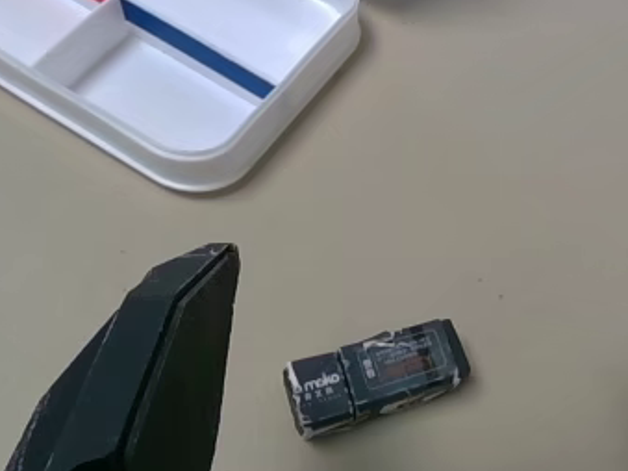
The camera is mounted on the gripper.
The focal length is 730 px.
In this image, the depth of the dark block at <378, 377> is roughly 17.4 centimeters.
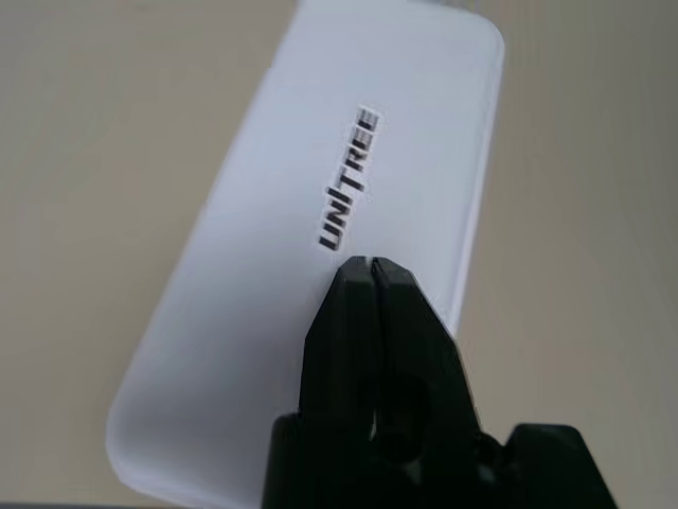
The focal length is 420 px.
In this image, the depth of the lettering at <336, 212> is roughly 13.0 centimeters.
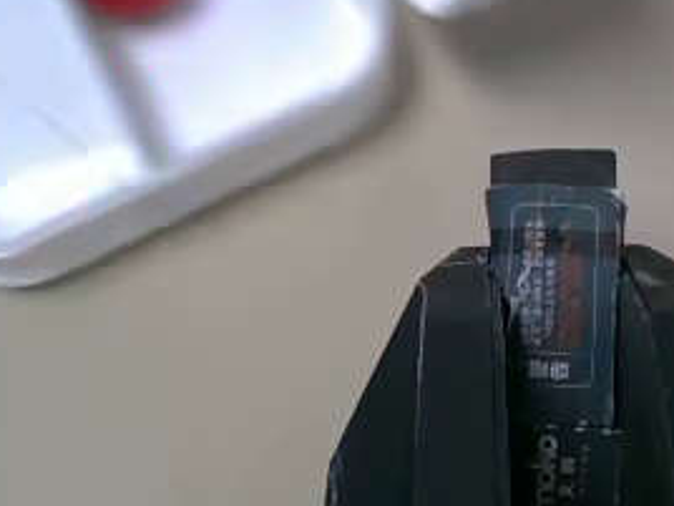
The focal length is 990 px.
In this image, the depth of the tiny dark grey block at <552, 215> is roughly 10.4 centimeters.
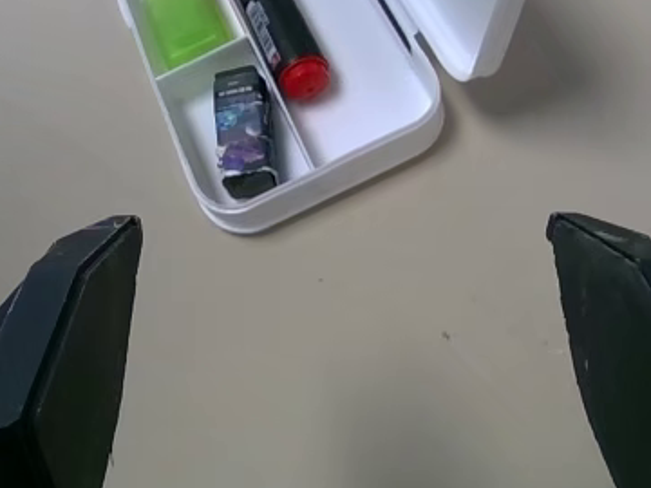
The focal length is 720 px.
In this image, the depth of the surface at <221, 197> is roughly 23.4 centimeters.
